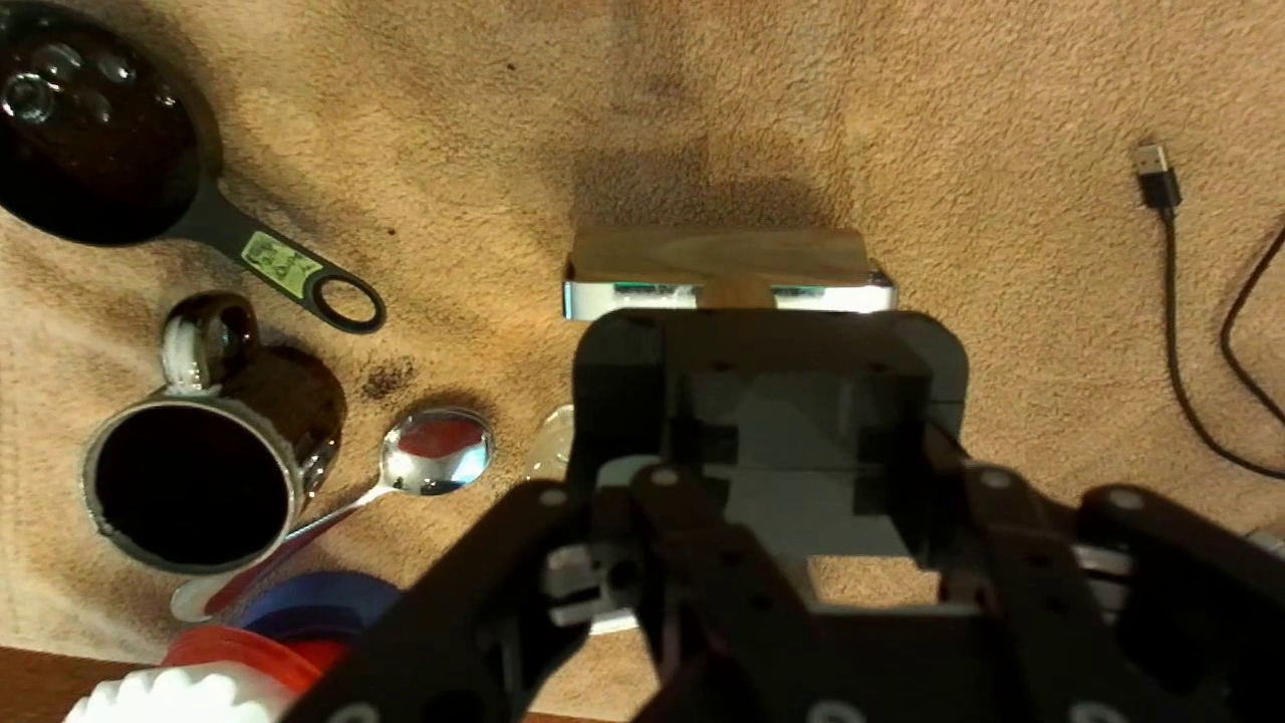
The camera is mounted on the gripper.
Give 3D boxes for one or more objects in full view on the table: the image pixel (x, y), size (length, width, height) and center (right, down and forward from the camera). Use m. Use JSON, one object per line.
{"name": "dark ceramic mug", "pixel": [210, 472], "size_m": [0.095, 0.073, 0.083], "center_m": [-0.162, 0.026, 0.305]}

